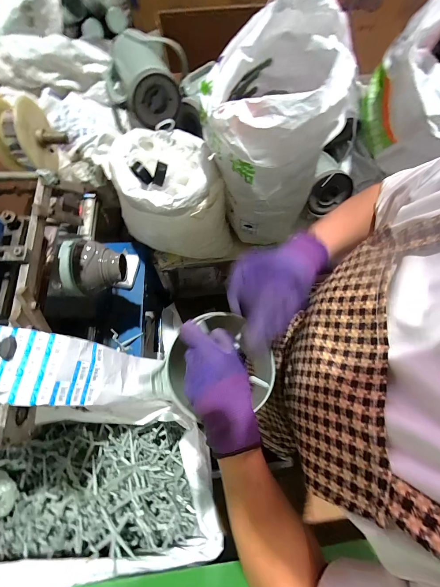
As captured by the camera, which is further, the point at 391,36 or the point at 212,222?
the point at 391,36

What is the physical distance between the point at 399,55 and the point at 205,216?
0.77 meters

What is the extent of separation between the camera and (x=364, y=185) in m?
1.03

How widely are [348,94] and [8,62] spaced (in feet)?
3.62

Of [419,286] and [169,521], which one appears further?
[169,521]

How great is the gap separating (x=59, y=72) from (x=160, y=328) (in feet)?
3.63

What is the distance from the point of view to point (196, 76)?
35.72 inches

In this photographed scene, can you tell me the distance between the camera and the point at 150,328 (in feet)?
4.89

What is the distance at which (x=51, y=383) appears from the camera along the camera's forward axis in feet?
1.26

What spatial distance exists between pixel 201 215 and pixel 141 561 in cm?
92.2

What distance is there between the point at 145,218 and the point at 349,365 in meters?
0.71

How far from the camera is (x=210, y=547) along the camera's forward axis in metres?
0.62

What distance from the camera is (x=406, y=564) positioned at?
6.57 inches

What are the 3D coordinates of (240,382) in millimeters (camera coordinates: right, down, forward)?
(24, 109, 305)

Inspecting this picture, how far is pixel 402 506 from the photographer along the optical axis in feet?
0.55

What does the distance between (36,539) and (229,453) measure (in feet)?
2.57

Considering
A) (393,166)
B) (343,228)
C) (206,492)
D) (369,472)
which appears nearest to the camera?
(369,472)

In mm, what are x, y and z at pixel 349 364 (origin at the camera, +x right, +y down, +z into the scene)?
(125, 70, 247)

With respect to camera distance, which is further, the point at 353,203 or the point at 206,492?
the point at 206,492

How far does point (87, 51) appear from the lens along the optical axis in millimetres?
871

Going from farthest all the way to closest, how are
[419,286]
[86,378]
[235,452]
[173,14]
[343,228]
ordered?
[173,14], [86,378], [343,228], [235,452], [419,286]

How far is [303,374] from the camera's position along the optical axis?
0.918 feet

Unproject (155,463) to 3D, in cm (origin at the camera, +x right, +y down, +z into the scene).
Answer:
(-18.8, 49.1, 70.4)
